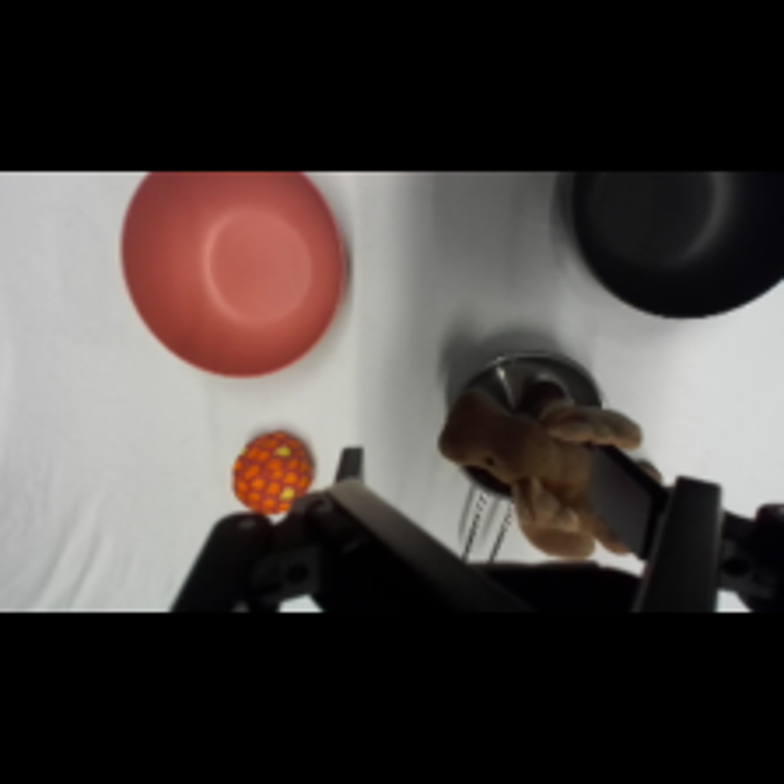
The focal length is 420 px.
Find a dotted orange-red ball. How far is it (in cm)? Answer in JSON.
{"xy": [274, 474], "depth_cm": 37.7}
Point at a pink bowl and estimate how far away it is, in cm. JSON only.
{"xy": [232, 267], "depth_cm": 37.9}
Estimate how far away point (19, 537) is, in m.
0.466
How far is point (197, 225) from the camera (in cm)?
36.3
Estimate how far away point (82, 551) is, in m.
0.468
